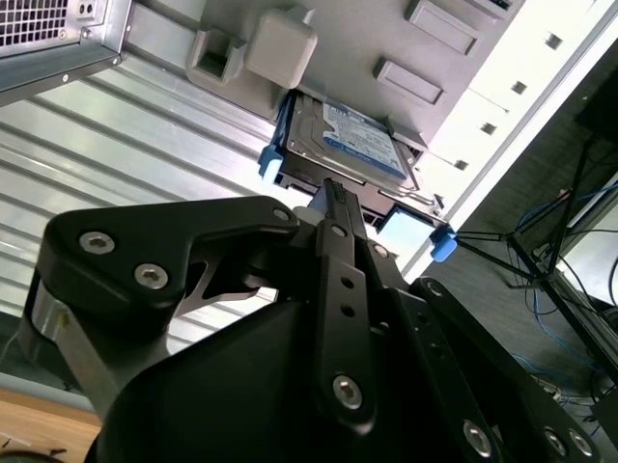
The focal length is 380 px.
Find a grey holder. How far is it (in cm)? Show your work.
Location: (217, 53)
Endpoints: (191, 51), (240, 69)
Apparent size = √((240 − 191)² + (69 − 51)²) = 52 px
Actual size ≈ 3.8 cm
Depth = focal length × actual size ÷ apparent size = 380 × 3.8 ÷ 52 = 27.8 cm
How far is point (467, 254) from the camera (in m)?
1.421
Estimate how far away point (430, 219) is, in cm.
21.3
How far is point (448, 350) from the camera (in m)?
0.084
